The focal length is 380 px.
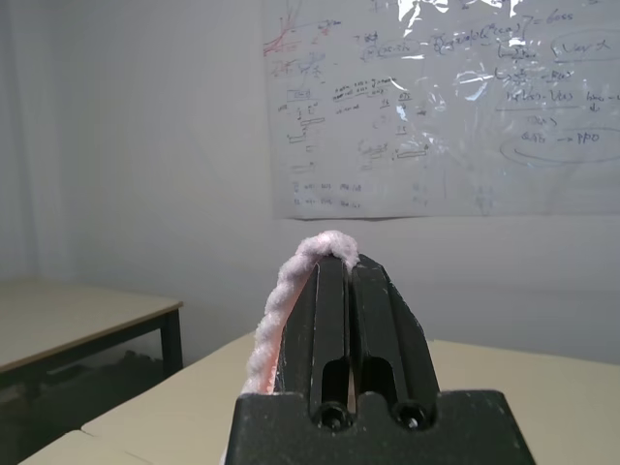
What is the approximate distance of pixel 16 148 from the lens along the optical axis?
6.329 ft

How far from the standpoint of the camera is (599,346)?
103.9 centimetres

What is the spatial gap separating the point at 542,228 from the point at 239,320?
3.858 ft

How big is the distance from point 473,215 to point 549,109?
34.7 centimetres

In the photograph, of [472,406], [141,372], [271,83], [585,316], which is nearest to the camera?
[472,406]

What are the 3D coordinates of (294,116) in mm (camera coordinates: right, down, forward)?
(-34, -417, 1381)

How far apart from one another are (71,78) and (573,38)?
2.136 metres

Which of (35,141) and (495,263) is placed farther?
(35,141)

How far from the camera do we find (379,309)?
0.095 meters

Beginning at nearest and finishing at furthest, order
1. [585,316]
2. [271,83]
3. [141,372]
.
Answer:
[585,316], [271,83], [141,372]

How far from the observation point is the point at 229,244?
1.601m

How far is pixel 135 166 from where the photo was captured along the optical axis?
1796mm

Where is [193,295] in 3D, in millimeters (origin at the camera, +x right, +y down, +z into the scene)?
(-510, 296, 1747)

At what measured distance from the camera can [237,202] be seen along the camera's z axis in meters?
1.548

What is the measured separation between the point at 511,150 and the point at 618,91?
10.67 inches

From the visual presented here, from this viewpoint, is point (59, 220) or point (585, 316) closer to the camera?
point (585, 316)

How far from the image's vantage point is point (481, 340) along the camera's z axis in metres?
1.181

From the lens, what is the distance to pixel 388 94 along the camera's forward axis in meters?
1.224

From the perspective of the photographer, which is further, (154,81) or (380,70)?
(154,81)

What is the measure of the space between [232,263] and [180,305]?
34.1 centimetres

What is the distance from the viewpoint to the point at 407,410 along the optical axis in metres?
0.068

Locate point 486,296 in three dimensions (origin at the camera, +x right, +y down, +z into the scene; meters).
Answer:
(0.558, 0.200, 1.159)

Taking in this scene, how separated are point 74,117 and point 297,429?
2.325 metres
